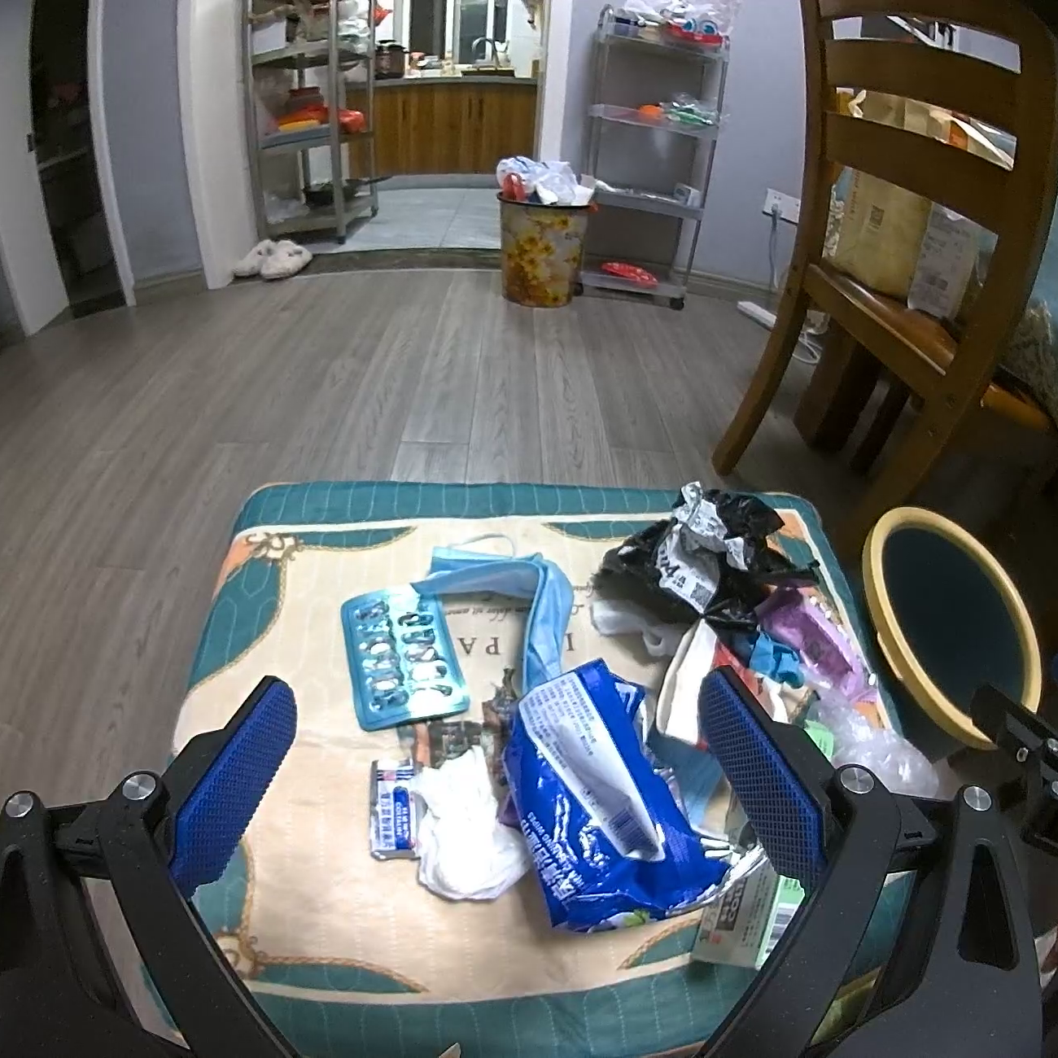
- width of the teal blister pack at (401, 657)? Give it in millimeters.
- 68mm
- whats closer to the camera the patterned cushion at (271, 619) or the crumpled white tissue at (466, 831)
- The crumpled white tissue
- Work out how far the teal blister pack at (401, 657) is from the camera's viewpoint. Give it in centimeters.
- 30.0cm
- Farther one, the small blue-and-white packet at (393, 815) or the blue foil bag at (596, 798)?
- The small blue-and-white packet
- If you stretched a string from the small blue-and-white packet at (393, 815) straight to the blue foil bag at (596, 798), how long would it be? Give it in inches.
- 4.4in
